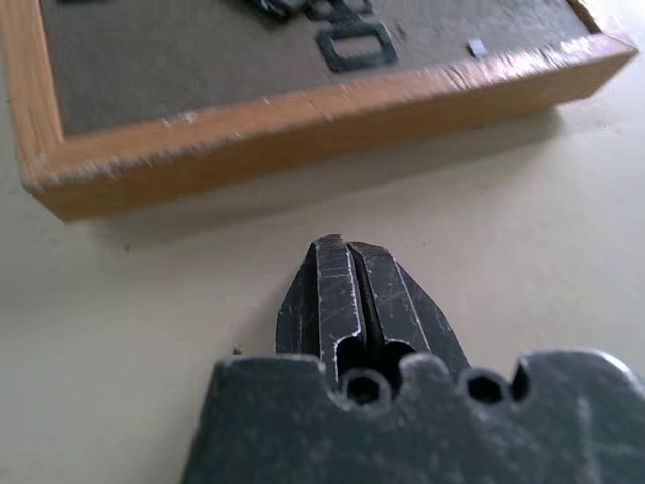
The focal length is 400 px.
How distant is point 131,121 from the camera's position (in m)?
0.100

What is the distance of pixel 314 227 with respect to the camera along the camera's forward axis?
0.389ft

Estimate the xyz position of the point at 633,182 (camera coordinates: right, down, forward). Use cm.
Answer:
(11.0, -2.1, 13.6)

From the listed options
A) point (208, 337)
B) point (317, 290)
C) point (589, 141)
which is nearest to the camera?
point (317, 290)

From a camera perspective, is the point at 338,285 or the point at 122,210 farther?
the point at 122,210

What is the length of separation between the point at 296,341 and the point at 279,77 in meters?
0.079

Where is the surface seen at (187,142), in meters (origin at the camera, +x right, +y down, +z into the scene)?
(-0.032, -0.024, 0.098)

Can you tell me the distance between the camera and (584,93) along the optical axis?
14.2 centimetres

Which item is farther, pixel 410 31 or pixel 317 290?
pixel 410 31

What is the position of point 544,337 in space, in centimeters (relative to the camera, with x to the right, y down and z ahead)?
(6.5, 2.7, 11.2)

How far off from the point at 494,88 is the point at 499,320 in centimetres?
7.0

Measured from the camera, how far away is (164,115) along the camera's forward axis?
0.102 metres

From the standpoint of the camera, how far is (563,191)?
13.3 cm

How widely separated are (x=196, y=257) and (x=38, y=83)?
59 mm

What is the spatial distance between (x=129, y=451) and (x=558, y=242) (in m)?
0.133

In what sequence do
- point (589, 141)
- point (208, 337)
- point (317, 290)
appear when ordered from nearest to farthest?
point (317, 290)
point (208, 337)
point (589, 141)

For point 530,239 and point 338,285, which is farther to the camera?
point 530,239

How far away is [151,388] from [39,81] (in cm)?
8.3

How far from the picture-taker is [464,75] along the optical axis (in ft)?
0.387

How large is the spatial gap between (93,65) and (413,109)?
0.090m

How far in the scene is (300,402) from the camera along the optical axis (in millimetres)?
47

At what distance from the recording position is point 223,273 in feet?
0.360

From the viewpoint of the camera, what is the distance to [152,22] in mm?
115
